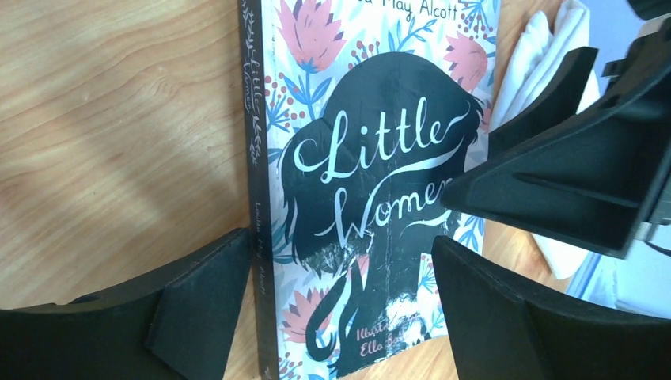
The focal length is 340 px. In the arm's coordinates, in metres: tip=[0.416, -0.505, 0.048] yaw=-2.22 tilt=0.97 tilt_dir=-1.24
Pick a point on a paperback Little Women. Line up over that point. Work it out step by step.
Paperback Little Women: at (372, 159)
Spot straight below the gripper: (335, 234)
Gap right in the image ≈ 0.017 m
Gap up in the image ≈ 0.033 m
Image right, in the arm's axes = (cos(yaw), sin(yaw)) = (cos(-2.22), sin(-2.22)) = (-0.605, -0.797)
Image up, in the arm's axes = (-sin(yaw), cos(yaw)) = (0.797, -0.605)
Move = gap right * image right + gap up * image up = 0.017 * (-0.605, -0.797) + 0.033 * (0.797, -0.605) = (0.016, -0.034) m
Target = tip + move = (0.416, -0.505) + (0.016, -0.034) = (0.432, -0.539) m
Length of the move = sqrt(0.016^2 + (-0.034)^2) = 0.038 m
Lined up before the move (within 0.02 m)? 0.038 >= 0.02, so no
